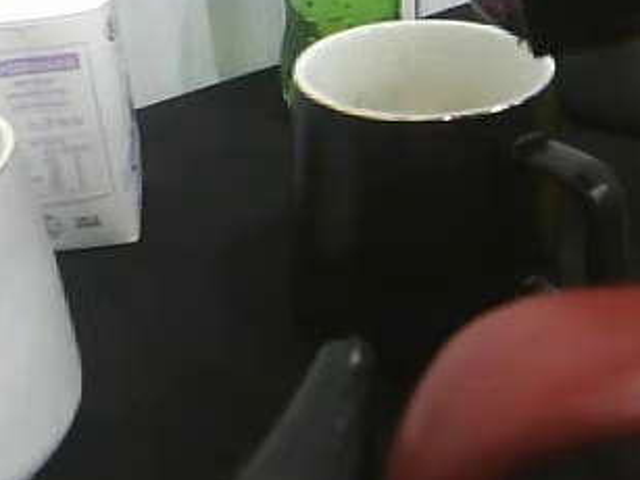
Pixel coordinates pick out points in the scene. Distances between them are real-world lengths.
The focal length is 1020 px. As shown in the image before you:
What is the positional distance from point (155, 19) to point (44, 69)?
0.15 metres

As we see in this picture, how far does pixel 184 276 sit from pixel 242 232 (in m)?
0.03

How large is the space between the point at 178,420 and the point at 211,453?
0.059 ft

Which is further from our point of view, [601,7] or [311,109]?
[311,109]

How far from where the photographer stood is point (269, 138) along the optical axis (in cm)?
45.7

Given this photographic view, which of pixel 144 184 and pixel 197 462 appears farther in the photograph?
pixel 144 184

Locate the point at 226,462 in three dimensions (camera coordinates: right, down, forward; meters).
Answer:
(-0.025, 0.059, 0.284)

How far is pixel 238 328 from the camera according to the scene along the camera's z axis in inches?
13.22

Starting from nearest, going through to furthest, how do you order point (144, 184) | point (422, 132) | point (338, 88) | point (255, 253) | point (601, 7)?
point (601, 7)
point (422, 132)
point (338, 88)
point (255, 253)
point (144, 184)

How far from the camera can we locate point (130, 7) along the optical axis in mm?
480

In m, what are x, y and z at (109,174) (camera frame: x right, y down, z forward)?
(-0.076, -0.024, 0.374)

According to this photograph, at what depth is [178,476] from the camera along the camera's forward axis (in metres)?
0.28

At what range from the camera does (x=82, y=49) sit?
35.2 cm

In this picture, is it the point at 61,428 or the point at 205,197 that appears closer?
the point at 61,428

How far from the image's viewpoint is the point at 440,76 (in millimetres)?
337

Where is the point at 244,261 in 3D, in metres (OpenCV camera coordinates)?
(-0.027, 0.008, 0.370)

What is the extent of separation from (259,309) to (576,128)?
0.19 meters

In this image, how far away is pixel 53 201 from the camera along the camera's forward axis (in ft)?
1.23

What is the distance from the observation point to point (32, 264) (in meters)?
0.27

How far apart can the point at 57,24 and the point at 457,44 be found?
13.5cm

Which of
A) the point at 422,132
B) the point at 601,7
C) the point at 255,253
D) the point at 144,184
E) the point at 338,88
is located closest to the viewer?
the point at 601,7

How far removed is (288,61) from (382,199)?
0.652 ft

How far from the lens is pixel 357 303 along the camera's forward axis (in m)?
0.30
